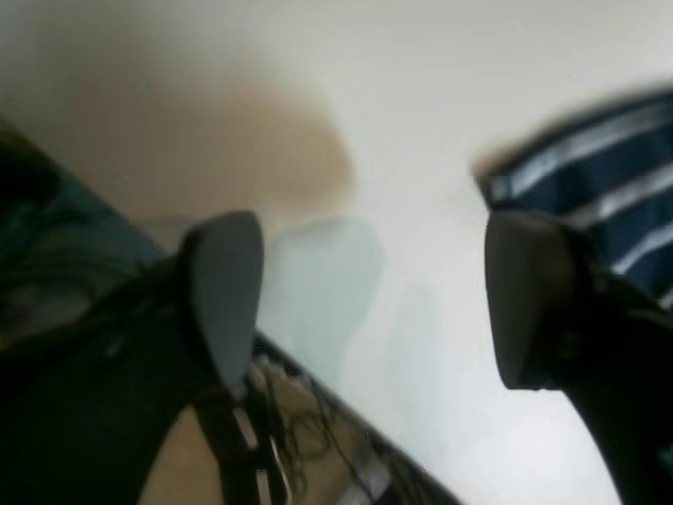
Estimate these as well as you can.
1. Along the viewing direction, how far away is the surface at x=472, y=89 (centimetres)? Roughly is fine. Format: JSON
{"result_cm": 16}
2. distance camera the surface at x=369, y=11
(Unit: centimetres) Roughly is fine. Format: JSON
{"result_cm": 16}
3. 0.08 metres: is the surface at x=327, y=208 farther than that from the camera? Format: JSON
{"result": true}
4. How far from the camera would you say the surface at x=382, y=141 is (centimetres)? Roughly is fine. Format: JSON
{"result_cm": 16}
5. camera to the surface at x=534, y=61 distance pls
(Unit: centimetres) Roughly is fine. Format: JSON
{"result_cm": 17}
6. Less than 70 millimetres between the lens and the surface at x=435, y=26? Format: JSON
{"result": false}
